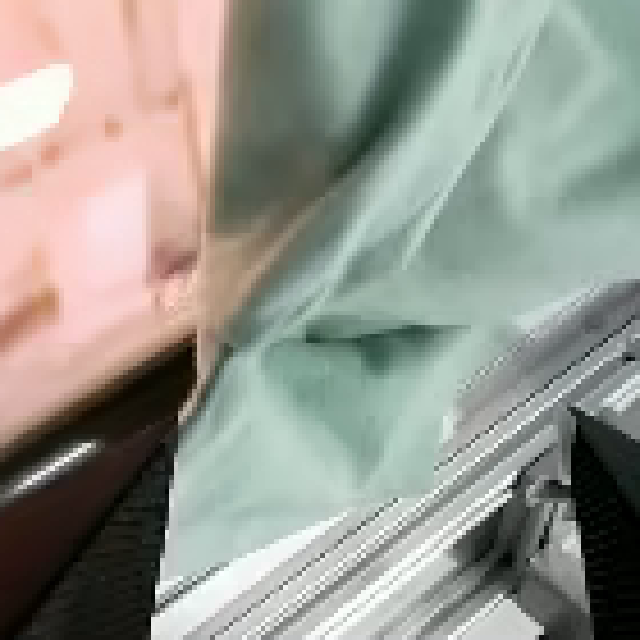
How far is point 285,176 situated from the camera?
0.197 meters

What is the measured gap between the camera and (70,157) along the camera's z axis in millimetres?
217

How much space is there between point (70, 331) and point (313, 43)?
10.3 cm

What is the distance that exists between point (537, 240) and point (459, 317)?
2.9cm

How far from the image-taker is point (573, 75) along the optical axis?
0.755ft

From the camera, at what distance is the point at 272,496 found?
29.8 centimetres

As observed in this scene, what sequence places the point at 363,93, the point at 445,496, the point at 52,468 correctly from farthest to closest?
the point at 445,496 > the point at 52,468 > the point at 363,93

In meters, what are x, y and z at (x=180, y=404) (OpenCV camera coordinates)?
(-0.038, 0.023, 0.301)

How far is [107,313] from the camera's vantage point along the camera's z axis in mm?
255

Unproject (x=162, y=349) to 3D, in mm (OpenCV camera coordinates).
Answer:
(-39, 7, 278)

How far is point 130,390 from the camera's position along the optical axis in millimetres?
282

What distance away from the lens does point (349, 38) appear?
179 mm

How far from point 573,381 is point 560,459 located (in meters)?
0.031

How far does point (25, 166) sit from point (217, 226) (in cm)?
3.8

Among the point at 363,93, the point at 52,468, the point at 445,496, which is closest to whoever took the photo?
the point at 363,93

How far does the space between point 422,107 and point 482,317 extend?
3.23 inches

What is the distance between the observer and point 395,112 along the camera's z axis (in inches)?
7.27

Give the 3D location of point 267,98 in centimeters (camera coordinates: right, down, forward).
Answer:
(-0.9, -3.8, 18.9)

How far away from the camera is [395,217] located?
0.641 feet

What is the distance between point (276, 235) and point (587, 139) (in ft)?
0.253

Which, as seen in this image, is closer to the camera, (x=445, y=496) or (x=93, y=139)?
(x=93, y=139)

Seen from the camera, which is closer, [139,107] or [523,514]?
[139,107]

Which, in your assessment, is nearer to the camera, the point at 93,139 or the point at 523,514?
the point at 93,139
